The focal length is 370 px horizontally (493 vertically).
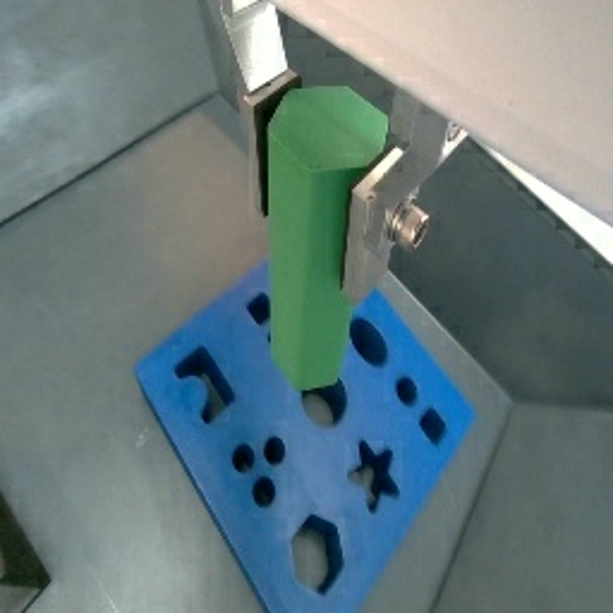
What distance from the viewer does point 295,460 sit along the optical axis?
12.34 inches

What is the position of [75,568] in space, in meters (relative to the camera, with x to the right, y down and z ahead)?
(-0.181, 0.159, 0.298)

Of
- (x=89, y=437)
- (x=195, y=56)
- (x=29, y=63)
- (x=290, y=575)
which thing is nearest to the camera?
(x=290, y=575)

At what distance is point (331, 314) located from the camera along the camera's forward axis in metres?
0.16

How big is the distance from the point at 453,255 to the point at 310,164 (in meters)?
0.35

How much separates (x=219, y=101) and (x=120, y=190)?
0.18m

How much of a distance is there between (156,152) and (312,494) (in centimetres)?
37.7

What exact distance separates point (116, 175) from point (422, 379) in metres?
0.40

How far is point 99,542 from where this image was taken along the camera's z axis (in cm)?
30.8

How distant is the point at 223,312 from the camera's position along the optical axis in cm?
35.5

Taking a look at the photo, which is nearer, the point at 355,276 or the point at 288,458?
the point at 355,276

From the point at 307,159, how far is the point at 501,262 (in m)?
0.35

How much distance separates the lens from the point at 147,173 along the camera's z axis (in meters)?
0.47

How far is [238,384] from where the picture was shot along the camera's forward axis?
331 millimetres

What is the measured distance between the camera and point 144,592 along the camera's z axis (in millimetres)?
301

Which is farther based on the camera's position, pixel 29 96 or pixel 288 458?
pixel 29 96

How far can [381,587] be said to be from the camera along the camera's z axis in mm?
332

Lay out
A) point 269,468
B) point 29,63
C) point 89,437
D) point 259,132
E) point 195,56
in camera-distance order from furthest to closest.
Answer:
point 195,56 > point 29,63 > point 89,437 > point 269,468 > point 259,132

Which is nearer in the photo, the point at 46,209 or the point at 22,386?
the point at 22,386

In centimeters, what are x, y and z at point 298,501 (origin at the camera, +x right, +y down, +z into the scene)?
(-0.1, 11.8, 30.1)

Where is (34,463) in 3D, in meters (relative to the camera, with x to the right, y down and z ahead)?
(-0.231, 0.103, 0.322)

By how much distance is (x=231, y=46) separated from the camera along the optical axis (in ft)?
0.39

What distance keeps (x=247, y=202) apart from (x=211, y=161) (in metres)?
0.07
